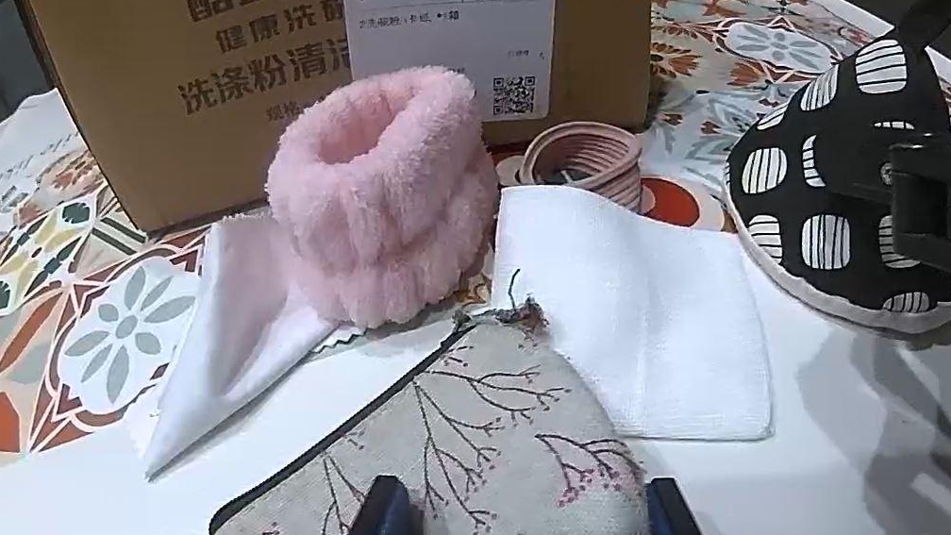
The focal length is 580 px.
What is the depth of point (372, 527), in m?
0.10
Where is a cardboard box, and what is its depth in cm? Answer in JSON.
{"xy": [329, 15], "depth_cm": 16.7}
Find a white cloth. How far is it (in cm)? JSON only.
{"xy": [229, 343], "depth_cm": 15.2}
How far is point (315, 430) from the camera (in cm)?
15.1
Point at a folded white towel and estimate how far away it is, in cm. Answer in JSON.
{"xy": [642, 307], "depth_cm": 16.6}
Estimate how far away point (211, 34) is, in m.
0.16
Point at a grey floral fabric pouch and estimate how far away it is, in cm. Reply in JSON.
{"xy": [474, 514], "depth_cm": 11.2}
